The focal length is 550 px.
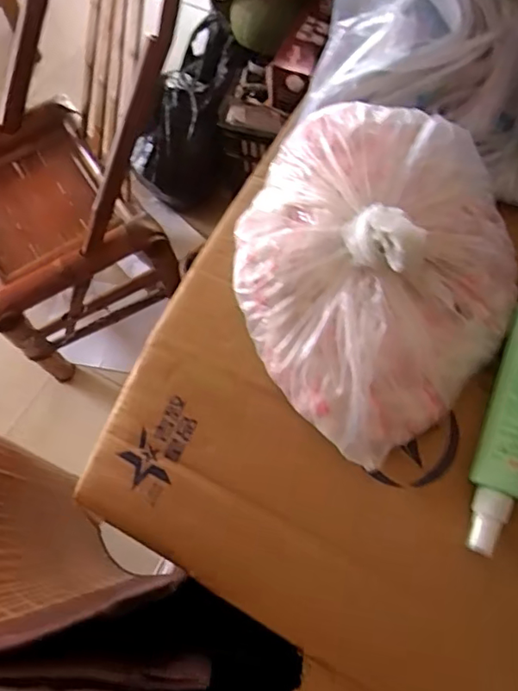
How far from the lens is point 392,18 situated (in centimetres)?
49.3

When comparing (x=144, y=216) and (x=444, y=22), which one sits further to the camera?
(x=144, y=216)

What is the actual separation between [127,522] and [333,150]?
1.035 feet

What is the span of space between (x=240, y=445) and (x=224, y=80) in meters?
1.104

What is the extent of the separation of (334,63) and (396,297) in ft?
0.880

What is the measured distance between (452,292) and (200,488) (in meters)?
0.230

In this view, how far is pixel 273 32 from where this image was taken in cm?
113.9

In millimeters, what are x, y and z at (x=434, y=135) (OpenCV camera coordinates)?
(125, -149, 393)

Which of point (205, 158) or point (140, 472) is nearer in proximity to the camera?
point (140, 472)

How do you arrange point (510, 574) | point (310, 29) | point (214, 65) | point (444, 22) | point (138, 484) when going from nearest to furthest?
point (510, 574) → point (138, 484) → point (444, 22) → point (310, 29) → point (214, 65)

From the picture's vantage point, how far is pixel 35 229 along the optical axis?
101.6cm

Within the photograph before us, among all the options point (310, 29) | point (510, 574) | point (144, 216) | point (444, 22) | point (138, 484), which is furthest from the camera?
point (310, 29)

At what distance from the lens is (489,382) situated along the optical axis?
397mm

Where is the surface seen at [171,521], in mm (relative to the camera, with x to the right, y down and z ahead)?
(-65, 132, 412)

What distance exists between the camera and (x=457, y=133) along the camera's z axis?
401 millimetres

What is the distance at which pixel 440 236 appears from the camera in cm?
37.2

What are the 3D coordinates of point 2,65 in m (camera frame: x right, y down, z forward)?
(-0.744, -0.809, 1.616)

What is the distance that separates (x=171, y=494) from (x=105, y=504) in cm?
5.4

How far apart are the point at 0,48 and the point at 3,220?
34.76 inches

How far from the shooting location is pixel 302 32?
112.4 cm

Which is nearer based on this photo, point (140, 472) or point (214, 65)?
point (140, 472)

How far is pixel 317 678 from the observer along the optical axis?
1.211ft

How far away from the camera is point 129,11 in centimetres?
75.6
